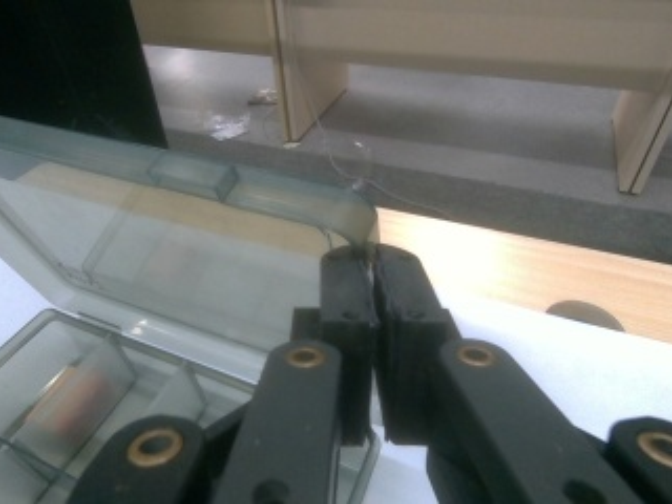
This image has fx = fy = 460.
- How far back from the lens is the spot at 1,55?
A: 3 ft
B: 6 ft
- A
- Please report the distance between the lens and the spot at 570,112.
A: 6 ft
B: 4 ft
C: 3 ft
D: 2 ft
- A
- Looking at this photo, is the spot at 654,51 or the spot at 284,55 farther from where the picture was taken?
A: the spot at 654,51
B: the spot at 284,55
- B
- Less than 0.11 ft from the camera: is that where the spot at 305,360 is?
A: No
B: Yes
- A
- How far off is the spot at 513,72 from whoever took this picture?
A: 11 ft
B: 7 ft
C: 5 ft
D: 3 ft
- C
- Is the spot at 217,460 more distant from the camera than 0.28 ft?
A: No
B: Yes
- A
- If you stretched a string from the spot at 513,72 straight to the spot at 570,112, how long would it be?
A: 2 ft
B: 1 ft
- A
